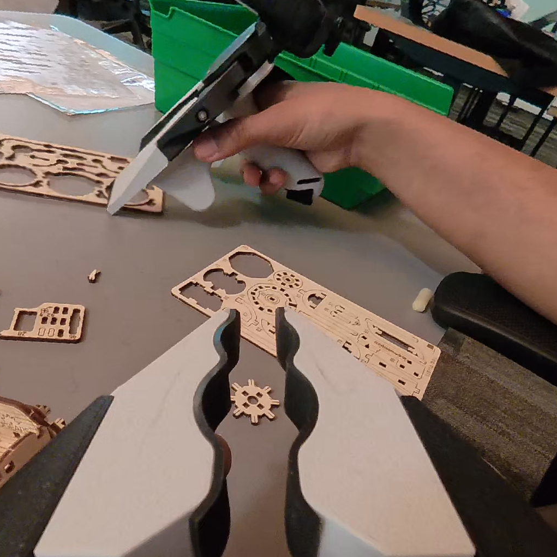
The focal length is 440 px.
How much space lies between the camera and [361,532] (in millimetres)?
61

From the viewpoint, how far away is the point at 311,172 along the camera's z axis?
0.369 metres

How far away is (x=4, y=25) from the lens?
2.113ft

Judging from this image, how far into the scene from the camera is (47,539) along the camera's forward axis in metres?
0.058

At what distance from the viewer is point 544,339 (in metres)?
0.305

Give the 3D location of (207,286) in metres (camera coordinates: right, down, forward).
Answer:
(-0.049, 0.010, 0.293)

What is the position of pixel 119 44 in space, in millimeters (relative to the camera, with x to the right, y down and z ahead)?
(-244, -337, 729)

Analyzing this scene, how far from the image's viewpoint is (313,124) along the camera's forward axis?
1.078 ft

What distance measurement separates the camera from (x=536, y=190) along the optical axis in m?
0.304

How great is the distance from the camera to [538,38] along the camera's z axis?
1.410 metres

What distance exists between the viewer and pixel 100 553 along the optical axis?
0.186 ft
